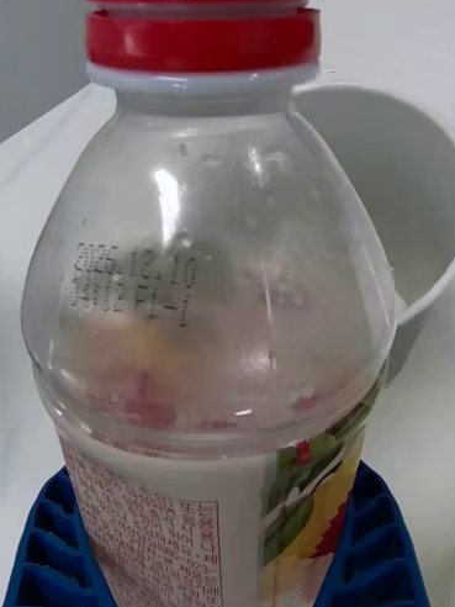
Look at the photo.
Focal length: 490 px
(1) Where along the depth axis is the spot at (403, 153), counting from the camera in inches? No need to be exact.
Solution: 14in
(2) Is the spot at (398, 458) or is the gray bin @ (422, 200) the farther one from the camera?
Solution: the spot at (398, 458)
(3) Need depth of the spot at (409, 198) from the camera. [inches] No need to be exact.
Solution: 15in
